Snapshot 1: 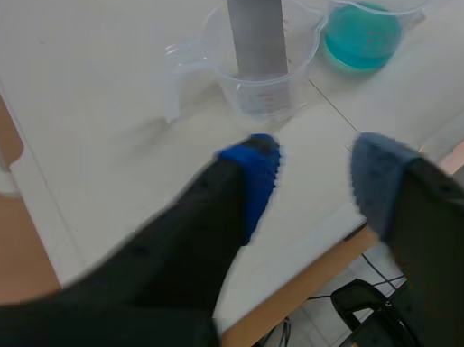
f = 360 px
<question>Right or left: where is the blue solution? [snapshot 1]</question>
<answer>Right</answer>
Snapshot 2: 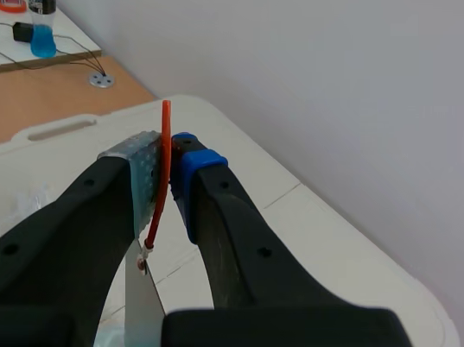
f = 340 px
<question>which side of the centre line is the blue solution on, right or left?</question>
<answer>Left</answer>
